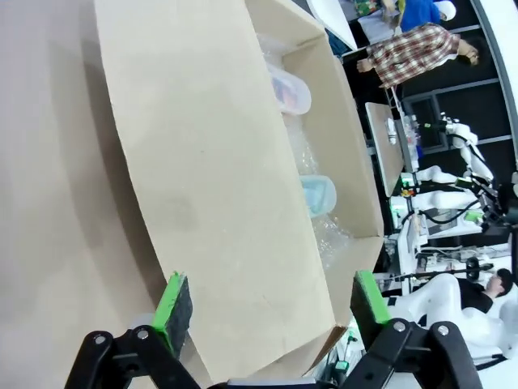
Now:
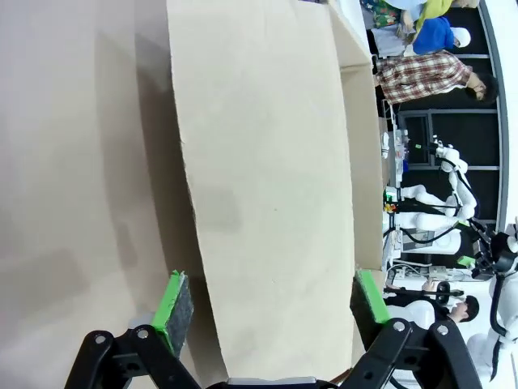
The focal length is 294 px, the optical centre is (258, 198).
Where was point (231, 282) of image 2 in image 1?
[165, 220]
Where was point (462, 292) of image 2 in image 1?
[492, 265]
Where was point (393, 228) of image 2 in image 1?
[412, 212]
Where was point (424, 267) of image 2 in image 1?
[455, 249]
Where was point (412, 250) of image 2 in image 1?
[438, 233]
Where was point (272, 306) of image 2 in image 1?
[212, 245]
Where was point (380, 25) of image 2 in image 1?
[363, 13]
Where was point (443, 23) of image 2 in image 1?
[426, 1]
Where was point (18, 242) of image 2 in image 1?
out of view
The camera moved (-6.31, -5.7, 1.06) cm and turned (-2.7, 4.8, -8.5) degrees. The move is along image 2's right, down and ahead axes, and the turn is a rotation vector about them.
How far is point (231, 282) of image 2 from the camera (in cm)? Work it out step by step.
Same point in image 1: (165, 220)
Lens distortion: small
Without the rotation = (165, 220) rotated by (2.7, -4.8, 8.5) degrees = (136, 190)
Disparity in x = 136 - 231 = -95 px
Pixels from centre = 136 - 258 = -122 px
Depth = (focal length · move right - pixels from centre · move ahead) / disparity = (294 · (-6.31) - (-122) · 1.06) / (-95) = (-1855.14 - (-129.32)) / (-95) = -1725.82 / (-95) = 18.2 cm
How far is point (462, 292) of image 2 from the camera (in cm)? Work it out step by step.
Same point in image 1: (492, 265)
Lens distortion: too large to triangulate
Depth by eye ≈ 154.4 cm
